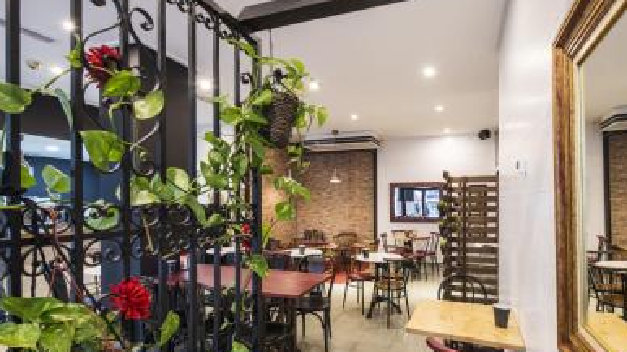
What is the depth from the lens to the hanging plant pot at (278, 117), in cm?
123.2
